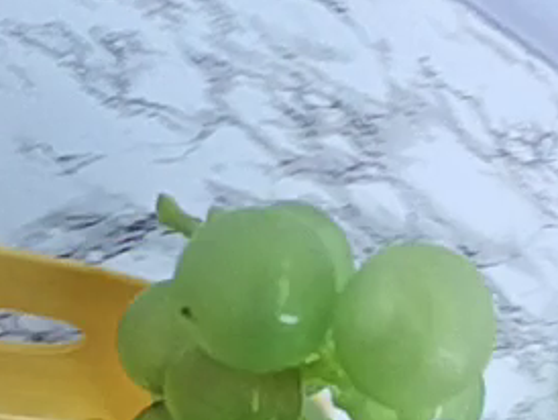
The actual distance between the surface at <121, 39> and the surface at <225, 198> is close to 0.087 m.
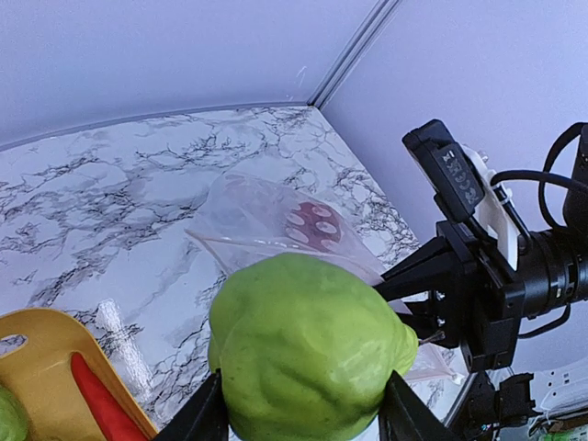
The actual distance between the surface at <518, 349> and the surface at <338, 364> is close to 0.758 m.
